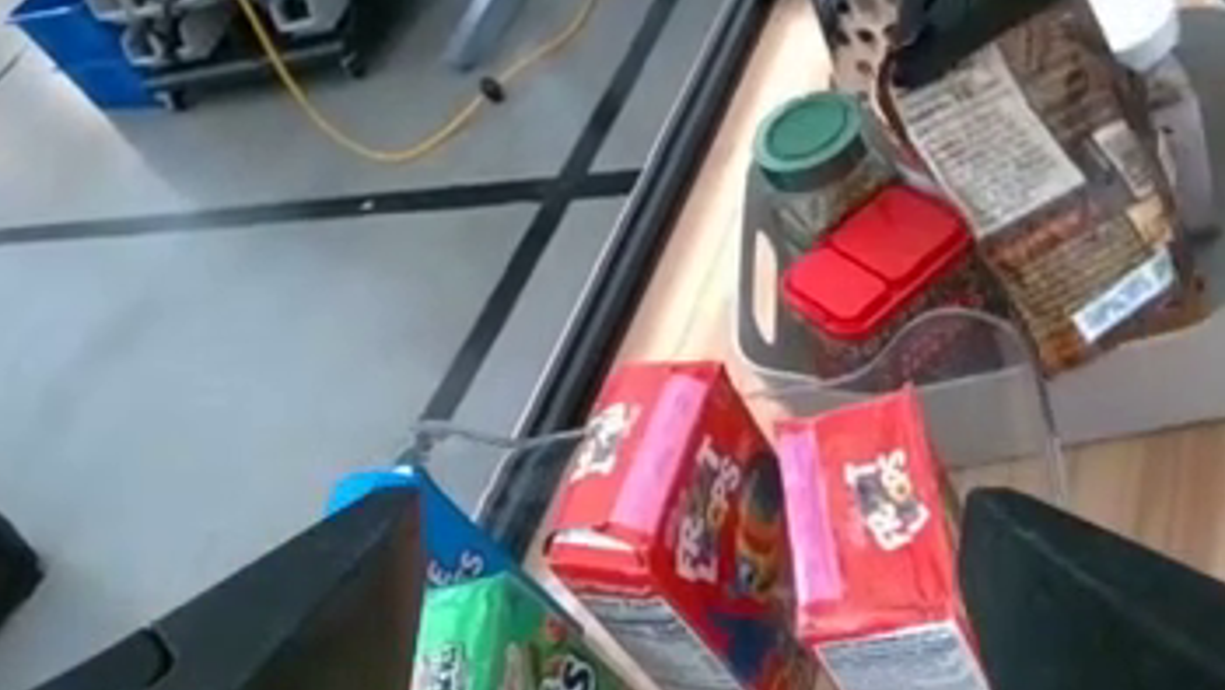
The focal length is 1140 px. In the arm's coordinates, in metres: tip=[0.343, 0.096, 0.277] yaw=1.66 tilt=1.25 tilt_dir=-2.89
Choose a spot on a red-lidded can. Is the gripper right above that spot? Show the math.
Red-lidded can: pixel (883, 264)
Where the gripper would land: below the picture
Offset right in the picture ≈ 0.014 m
Offset up in the picture ≈ 0.258 m
Picture right, in the arm's axes = (cos(yaw), sin(yaw)) = (cos(1.66), sin(1.66)) = (-0.089, 0.996)
Picture up, in the arm's axes = (-sin(yaw), cos(yaw)) = (-0.996, -0.089)
Move = offset right × picture right + offset up × picture up = 0.014 × (-0.089, 0.996) + 0.258 × (-0.996, -0.089) = (-0.258, -0.009) m
New position = tip + move = (0.343, 0.096) + (-0.258, -0.009) = (0.085, 0.087) m
Distance to move = √((-0.258)² + (-0.009)²) = 0.258 m
Lined up (within 0.02 m)? 0.258 ≥ 0.02, so no
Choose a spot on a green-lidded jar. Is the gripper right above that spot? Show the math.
Green-lidded jar: pixel (810, 155)
Where the gripper would land: below the picture
Offset right in the picture ≈ 0.003 m
Offset up in the picture ≈ 0.301 m
Picture right, in the arm's axes = (cos(yaw), sin(yaw)) = (cos(1.66), sin(1.66)) = (-0.089, 0.996)
Picture up, in the arm's axes = (-sin(yaw), cos(yaw)) = (-0.996, -0.089)
Move = offset right × picture right + offset up × picture up = 0.003 × (-0.089, 0.996) + 0.301 × (-0.996, -0.089) = (-0.300, -0.024) m
New position = tip + move = (0.343, 0.096) + (-0.300, -0.024) = (0.043, 0.072) m
Distance to move = √((-0.300)² + (-0.024)²) = 0.301 m
Lined up (within 0.02 m)? 0.301 ≥ 0.02, so no
